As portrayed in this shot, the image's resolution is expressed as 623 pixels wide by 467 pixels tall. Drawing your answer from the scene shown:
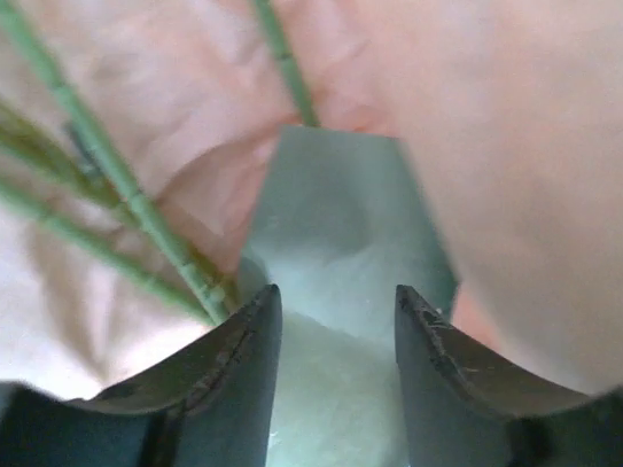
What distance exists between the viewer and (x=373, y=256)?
16.0 centimetres

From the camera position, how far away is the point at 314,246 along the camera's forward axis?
0.151m

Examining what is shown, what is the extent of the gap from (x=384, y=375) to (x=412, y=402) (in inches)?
3.01

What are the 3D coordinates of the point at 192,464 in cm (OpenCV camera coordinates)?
(-1.5, 3.0, 6.4)

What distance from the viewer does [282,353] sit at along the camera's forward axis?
160 mm

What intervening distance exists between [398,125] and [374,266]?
47mm

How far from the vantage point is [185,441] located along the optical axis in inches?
2.42

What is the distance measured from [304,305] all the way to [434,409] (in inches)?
3.05

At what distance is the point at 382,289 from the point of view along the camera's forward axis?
167mm

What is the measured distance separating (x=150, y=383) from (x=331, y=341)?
96 millimetres

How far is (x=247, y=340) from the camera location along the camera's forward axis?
0.101 metres

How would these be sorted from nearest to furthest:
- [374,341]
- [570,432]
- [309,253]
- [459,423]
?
[570,432] < [459,423] < [309,253] < [374,341]

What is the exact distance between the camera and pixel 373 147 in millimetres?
146

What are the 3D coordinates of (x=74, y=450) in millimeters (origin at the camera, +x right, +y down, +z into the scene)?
(-20, 19, 43)

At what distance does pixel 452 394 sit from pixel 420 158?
0.341 ft

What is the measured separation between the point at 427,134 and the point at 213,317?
0.299 feet

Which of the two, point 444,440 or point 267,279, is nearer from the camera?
point 444,440

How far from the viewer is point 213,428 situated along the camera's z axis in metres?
0.074

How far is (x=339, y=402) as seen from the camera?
184mm

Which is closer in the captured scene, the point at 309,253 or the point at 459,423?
the point at 459,423

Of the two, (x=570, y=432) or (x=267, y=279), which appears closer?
(x=570, y=432)

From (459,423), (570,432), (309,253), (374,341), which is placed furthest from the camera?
(374,341)

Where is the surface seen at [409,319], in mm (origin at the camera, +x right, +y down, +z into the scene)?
(24, 21, 117)
